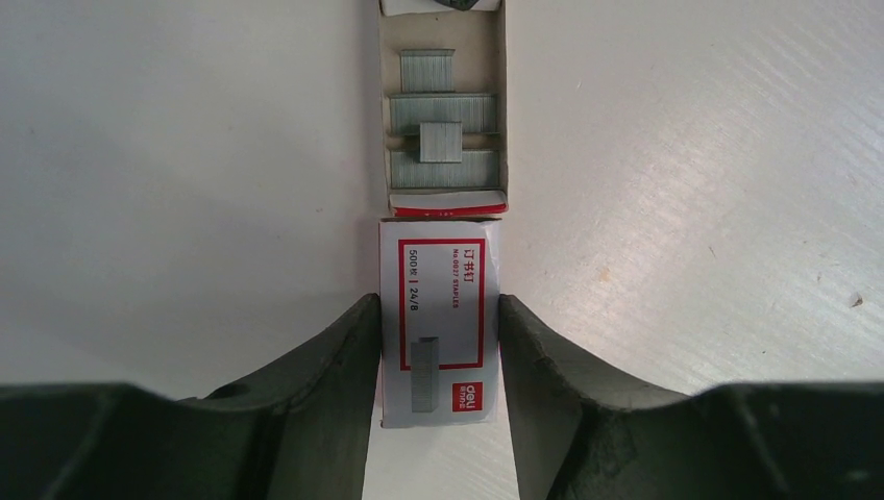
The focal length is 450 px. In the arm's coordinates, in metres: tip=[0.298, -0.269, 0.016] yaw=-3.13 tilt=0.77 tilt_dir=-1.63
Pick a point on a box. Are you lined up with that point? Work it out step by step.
Box: pixel (440, 260)
Spot straight below the gripper: (439, 306)
Offset right in the picture ≈ -0.001 m
Offset up in the picture ≈ 0.016 m
Picture right, in the arm's axes = (cos(yaw), sin(yaw)) = (cos(-3.13), sin(-3.13)) = (-1.000, -0.012)
Picture up, in the arm's axes = (-sin(yaw), cos(yaw)) = (0.012, -1.000)
Move = offset right * picture right + offset up * picture up = -0.001 * (-1.000, -0.012) + 0.016 * (0.012, -1.000) = (0.001, -0.016) m
Goal = tip + move = (0.298, -0.269) + (0.001, -0.016) = (0.299, -0.285) m
Distance to move = sqrt(0.001^2 + (-0.016)^2) = 0.016 m
Lined up (within 0.02 m)? 0.016 < 0.02, so yes
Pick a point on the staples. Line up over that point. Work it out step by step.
Staples: pixel (443, 113)
Spot straight below the gripper: (439, 306)
Offset right in the picture ≈ 0.002 m
Offset up in the picture ≈ 0.063 m
Picture right, in the arm's axes = (cos(yaw), sin(yaw)) = (cos(-3.13), sin(-3.13)) = (-1.000, -0.012)
Picture up, in the arm's axes = (-sin(yaw), cos(yaw)) = (0.012, -1.000)
Move = offset right * picture right + offset up * picture up = 0.002 * (-1.000, -0.012) + 0.063 * (0.012, -1.000) = (-0.001, -0.063) m
Goal = tip + move = (0.298, -0.269) + (-0.001, -0.063) = (0.297, -0.332) m
Distance to move = sqrt((-0.001)^2 + (-0.063)^2) = 0.063 m
Lined up before the move (within 0.02 m)? 0.063 >= 0.02, so no
